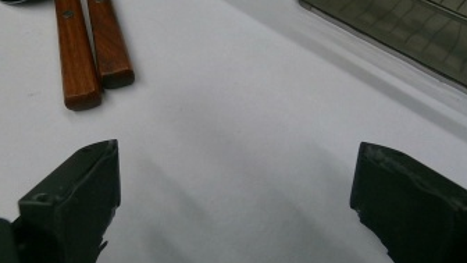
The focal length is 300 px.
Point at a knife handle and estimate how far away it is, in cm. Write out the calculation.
Position in the image: (113, 59)
Edge pixels: (92, 30), (118, 22)
Span in the image = √((118 − 92)² + (30 − 22)²) = 27 px
Physical span ≈ 1.4 cm
Distance = focal length × physical span ÷ span in the image = 300 × 1.4 ÷ 27 = 15.6 cm
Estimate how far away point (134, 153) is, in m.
0.13
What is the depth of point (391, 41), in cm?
16.2
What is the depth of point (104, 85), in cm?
14.5
